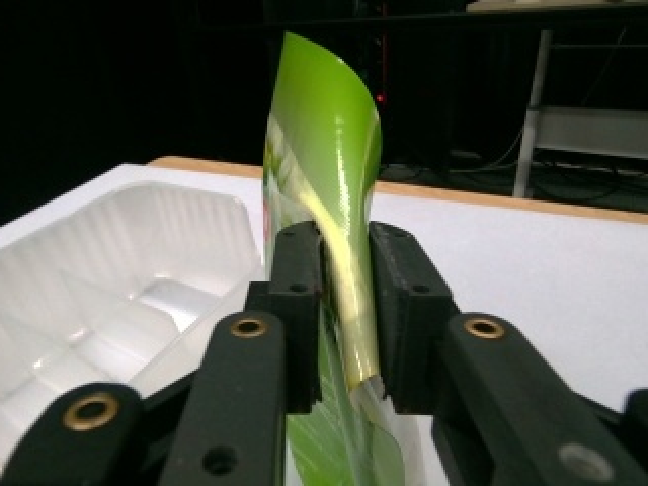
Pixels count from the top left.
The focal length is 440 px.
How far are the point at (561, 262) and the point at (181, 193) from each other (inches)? About 12.2 inches.
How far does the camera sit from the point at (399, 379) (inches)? About 3.1 inches.
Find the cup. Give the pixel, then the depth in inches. Can't see any cup.
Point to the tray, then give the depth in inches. (77, 304), 12.9 inches
